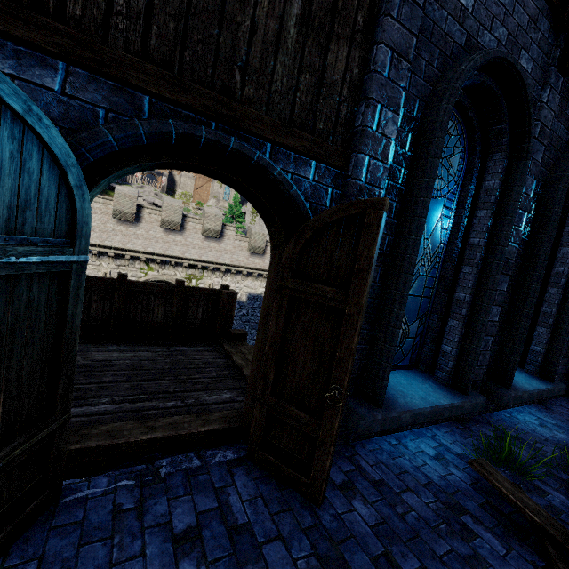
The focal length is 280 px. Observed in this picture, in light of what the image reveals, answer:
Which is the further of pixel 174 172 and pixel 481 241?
pixel 174 172

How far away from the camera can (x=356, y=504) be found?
258 cm

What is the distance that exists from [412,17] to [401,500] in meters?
4.59

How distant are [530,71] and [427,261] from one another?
9.23 feet

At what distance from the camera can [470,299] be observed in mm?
4012

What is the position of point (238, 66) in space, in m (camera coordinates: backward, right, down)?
(-2.18, -0.35, -1.67)

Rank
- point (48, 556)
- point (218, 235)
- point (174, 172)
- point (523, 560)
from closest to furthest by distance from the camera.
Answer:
point (48, 556), point (523, 560), point (218, 235), point (174, 172)

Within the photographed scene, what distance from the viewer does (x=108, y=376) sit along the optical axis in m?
3.94

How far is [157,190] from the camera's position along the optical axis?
56.0 m

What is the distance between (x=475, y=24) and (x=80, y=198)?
172 inches

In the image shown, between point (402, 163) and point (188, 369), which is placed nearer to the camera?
point (402, 163)

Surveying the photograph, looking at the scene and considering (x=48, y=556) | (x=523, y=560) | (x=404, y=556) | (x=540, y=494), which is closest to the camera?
(x=48, y=556)

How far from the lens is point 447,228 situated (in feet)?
13.8

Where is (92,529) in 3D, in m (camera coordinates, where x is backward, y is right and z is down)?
(-1.97, -1.33, 1.69)

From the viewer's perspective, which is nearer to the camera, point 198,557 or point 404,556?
point 198,557

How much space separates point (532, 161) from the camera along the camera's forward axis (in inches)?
161

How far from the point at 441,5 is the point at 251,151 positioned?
267 cm

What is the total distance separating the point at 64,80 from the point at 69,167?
0.59 m

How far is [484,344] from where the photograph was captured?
4.40 m

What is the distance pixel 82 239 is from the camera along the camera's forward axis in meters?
1.88

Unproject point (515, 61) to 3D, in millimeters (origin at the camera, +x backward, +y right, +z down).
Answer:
(-3178, 2577, -2488)

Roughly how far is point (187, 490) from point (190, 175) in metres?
70.0

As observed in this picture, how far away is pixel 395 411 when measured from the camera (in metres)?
3.19
